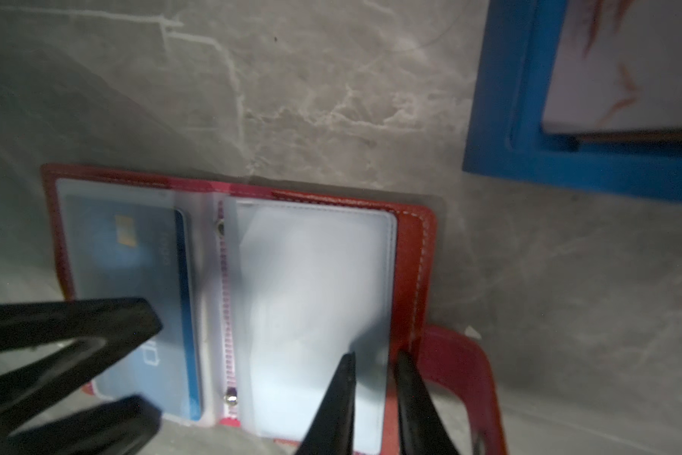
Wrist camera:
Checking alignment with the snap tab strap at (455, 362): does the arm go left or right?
Right, no doubt.

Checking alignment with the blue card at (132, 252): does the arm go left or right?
Left, no doubt.

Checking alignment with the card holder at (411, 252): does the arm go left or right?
Right, no doubt.

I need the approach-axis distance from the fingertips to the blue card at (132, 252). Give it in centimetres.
That'd be 1.9 centimetres.

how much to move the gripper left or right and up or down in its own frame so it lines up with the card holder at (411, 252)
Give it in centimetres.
The gripper should go 1.4 centimetres to the right and 3.8 centimetres up.

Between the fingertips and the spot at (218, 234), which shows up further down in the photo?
In the photo, the fingertips appear further down.

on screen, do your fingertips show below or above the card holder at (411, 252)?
The fingertips appear below the card holder at (411, 252) in the photo.

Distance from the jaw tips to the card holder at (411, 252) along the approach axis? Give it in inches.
Looks like 0.5 inches.

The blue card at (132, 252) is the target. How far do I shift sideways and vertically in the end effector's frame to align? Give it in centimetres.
The sideways and vertical offset from the gripper's axis to the blue card at (132, 252) is 9.0 centimetres to the left and 3.4 centimetres up.

